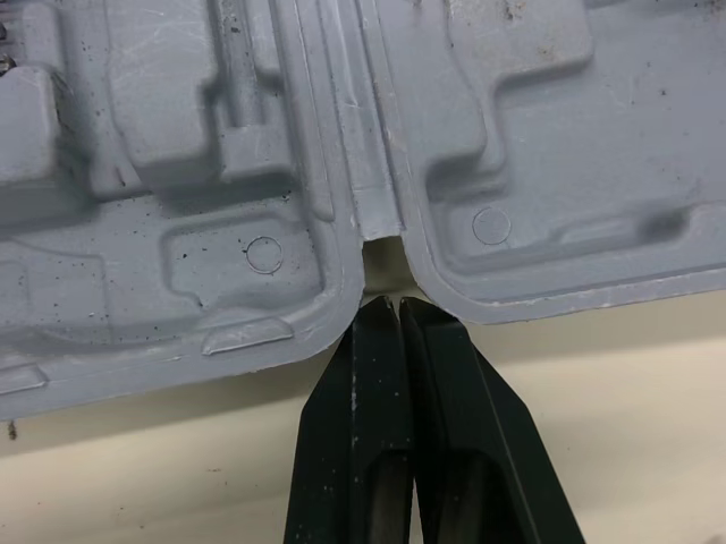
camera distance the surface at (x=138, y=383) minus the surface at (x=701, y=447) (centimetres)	-3
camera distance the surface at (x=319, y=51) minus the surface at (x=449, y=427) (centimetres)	3
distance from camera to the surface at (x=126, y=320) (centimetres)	9
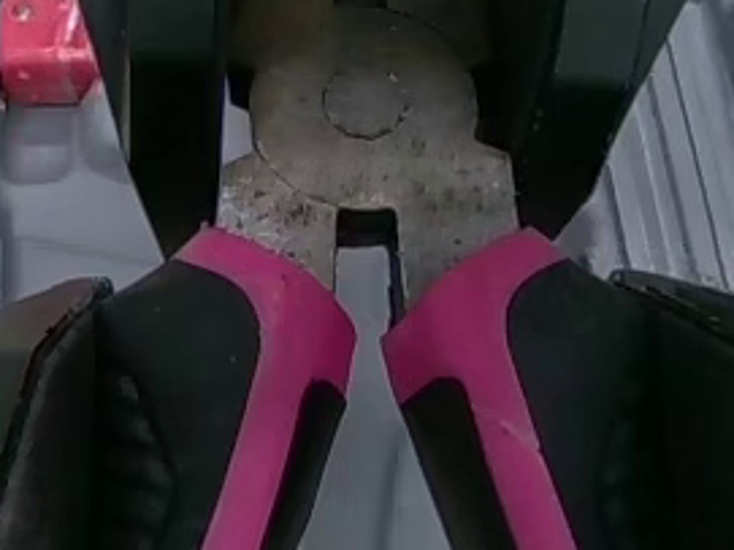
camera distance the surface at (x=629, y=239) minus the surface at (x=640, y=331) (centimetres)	10
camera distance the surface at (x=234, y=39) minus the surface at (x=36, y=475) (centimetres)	3
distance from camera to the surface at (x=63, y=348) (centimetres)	8
